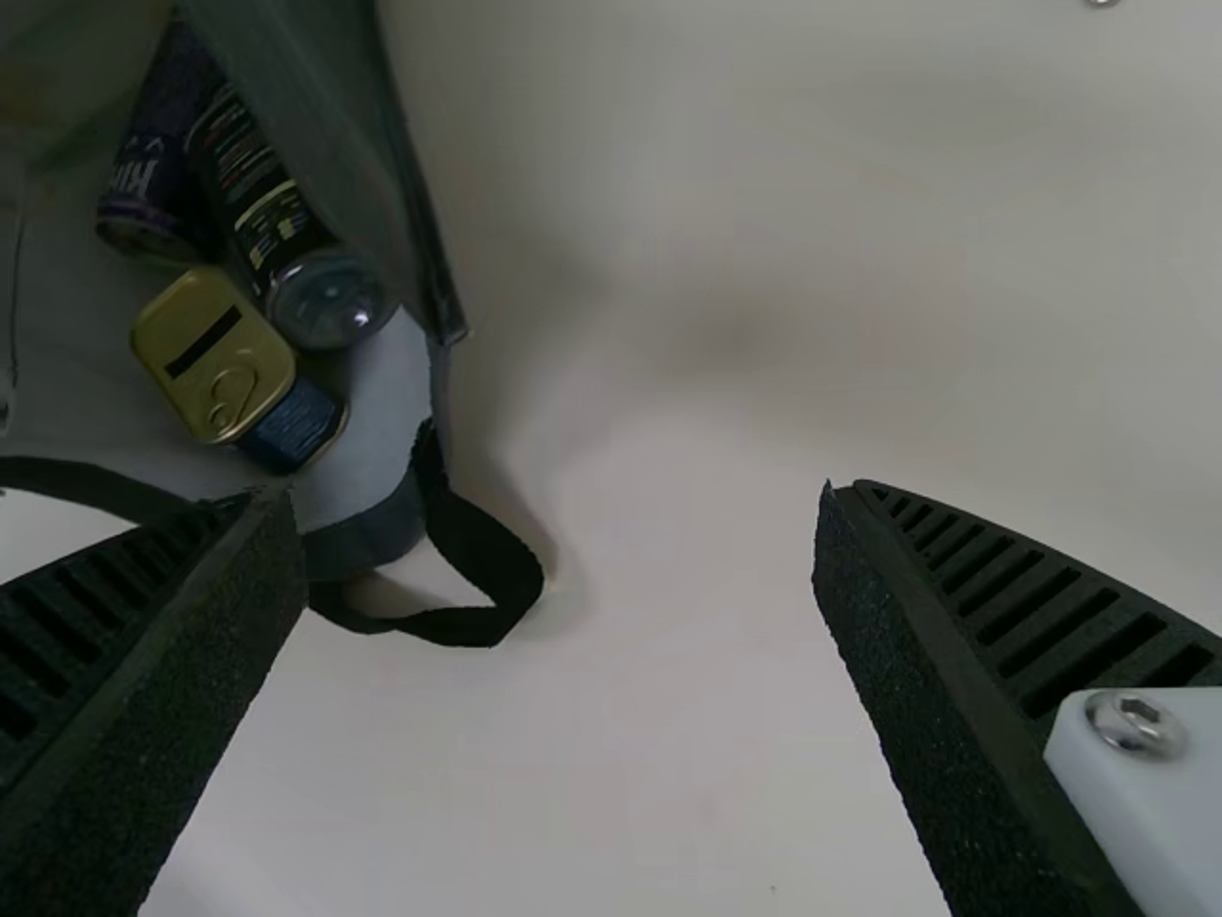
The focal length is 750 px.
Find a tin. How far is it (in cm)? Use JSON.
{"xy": [226, 373], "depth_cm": 32.9}
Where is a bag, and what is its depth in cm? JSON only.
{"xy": [371, 497], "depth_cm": 34.3}
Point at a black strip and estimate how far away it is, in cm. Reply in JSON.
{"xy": [222, 325], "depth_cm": 34.0}
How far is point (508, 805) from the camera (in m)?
0.280
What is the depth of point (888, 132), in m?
0.312
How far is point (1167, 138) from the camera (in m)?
0.274
